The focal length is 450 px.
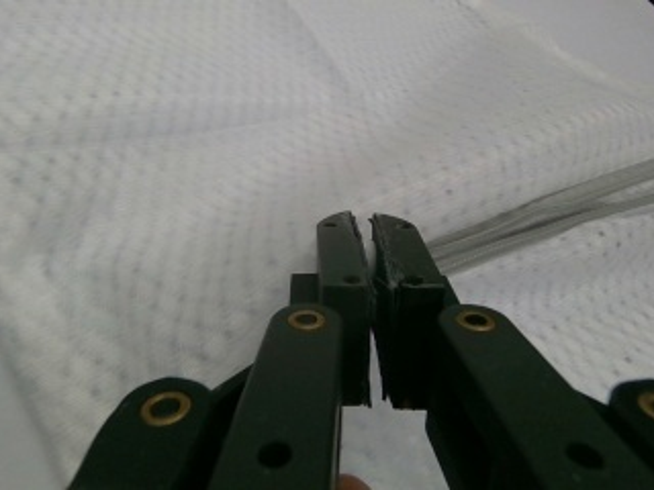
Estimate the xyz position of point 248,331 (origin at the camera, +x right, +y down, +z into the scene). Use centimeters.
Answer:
(-2.1, 2.3, 11.8)

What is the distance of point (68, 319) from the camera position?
0.100 meters

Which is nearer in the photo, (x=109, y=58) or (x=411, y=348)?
(x=411, y=348)

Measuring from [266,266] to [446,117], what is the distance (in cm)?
12.4

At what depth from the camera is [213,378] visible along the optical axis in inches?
4.16

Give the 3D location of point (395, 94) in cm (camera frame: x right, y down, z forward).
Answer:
(3.3, -7.2, 21.3)

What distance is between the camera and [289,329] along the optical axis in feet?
0.235

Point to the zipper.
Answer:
(579, 201)

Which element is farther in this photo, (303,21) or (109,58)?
(303,21)

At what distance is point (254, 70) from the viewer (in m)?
0.189

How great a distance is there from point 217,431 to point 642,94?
14.65 inches

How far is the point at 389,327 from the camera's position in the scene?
0.083 metres

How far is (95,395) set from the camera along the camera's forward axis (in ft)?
0.312

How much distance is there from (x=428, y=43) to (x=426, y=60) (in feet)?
0.056

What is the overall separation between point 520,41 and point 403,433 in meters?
0.266

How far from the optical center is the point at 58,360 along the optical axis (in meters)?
0.095

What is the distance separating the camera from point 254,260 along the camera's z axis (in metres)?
0.133

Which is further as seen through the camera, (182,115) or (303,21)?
(303,21)
